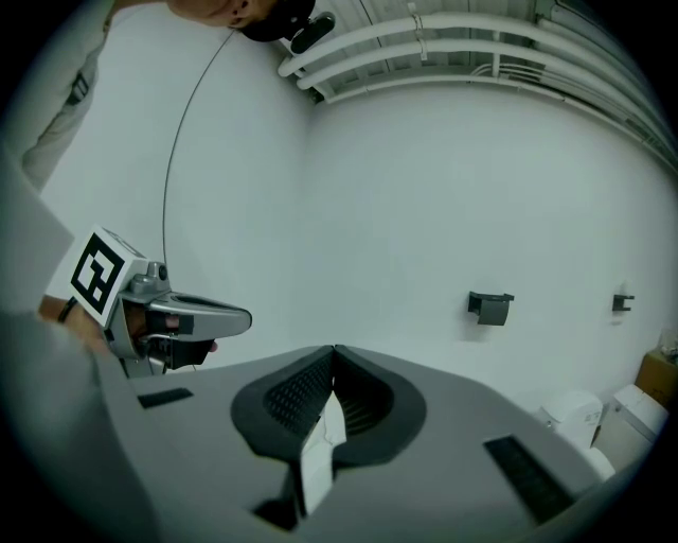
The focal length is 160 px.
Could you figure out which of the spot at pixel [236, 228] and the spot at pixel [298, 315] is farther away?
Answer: The spot at pixel [298, 315].
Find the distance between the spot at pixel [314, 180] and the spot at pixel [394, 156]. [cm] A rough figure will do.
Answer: 55 cm.
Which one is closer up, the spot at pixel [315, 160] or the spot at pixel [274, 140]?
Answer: The spot at pixel [274, 140].
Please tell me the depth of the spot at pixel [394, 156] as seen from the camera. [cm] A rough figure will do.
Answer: 79 cm.
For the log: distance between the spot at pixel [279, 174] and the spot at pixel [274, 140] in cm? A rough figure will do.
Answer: 23 cm.
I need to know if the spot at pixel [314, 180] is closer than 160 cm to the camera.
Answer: Yes.
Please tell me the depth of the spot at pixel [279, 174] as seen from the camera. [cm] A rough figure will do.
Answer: 88 cm.
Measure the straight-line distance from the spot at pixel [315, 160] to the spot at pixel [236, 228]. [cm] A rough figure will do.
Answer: 77 cm.
